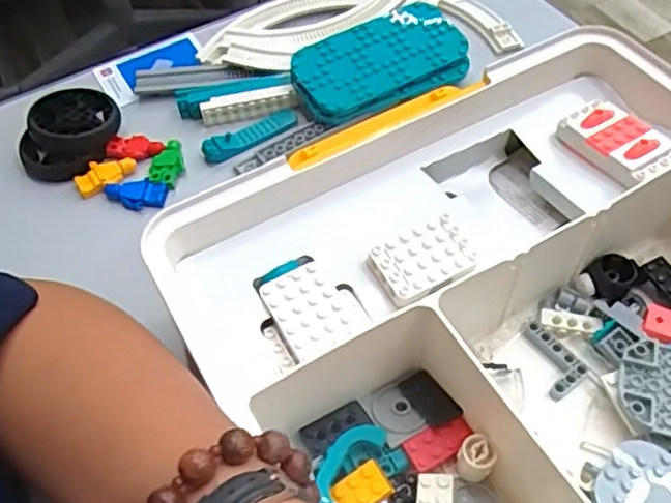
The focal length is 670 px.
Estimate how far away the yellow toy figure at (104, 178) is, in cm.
44.2
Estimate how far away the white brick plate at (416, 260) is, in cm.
31.3
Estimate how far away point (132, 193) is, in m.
0.427
